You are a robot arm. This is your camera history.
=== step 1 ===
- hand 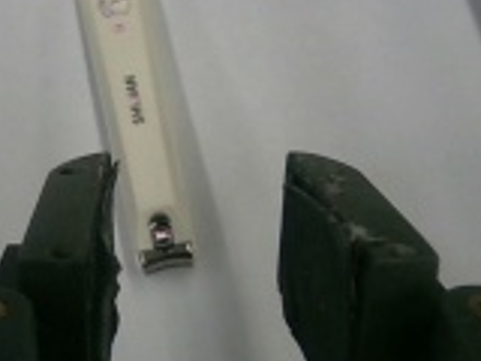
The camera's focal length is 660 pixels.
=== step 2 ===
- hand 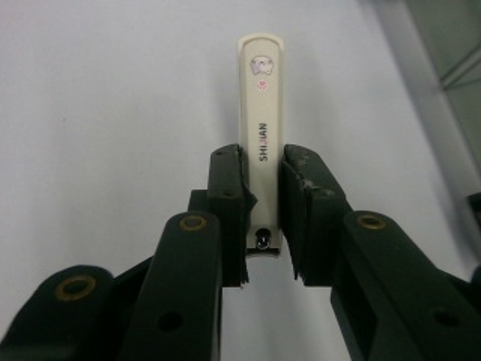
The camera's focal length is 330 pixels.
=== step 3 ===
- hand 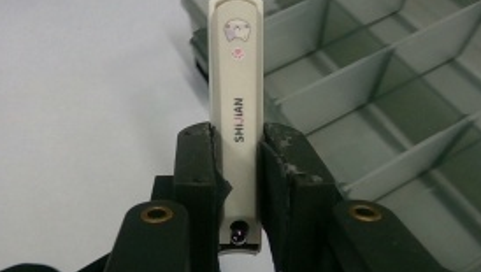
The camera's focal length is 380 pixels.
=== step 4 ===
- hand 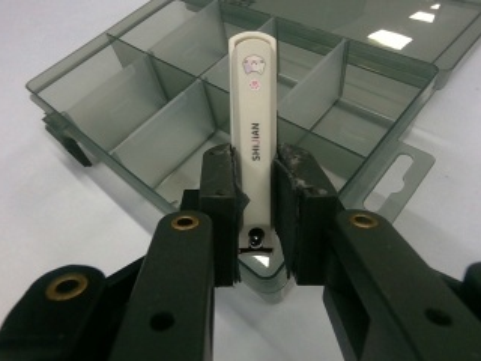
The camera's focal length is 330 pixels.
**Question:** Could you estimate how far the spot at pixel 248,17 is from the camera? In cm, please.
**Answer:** 20.6

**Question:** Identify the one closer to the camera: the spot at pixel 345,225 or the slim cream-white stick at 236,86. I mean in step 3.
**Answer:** spot at pixel 345,225

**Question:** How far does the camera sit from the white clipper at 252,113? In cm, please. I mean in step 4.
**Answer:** 8.8

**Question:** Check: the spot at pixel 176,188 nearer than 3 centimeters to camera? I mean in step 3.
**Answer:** Nope.

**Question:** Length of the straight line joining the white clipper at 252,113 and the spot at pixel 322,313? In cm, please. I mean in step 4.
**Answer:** 9.4

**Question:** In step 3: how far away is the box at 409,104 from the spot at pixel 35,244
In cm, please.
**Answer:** 19.6

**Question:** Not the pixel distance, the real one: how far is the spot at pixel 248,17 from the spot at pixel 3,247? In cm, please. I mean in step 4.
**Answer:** 20.2

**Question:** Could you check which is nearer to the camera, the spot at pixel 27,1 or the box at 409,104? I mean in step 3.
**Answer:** box at 409,104

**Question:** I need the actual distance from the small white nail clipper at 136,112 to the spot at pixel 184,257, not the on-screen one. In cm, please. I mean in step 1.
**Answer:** 3.2

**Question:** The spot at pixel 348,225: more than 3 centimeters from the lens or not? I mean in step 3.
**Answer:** Yep.

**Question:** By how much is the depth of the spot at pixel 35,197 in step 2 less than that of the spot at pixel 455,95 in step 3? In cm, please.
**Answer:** 8.1

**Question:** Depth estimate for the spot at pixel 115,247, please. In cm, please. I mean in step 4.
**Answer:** 17.1

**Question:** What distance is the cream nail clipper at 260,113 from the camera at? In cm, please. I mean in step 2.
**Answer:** 8.9

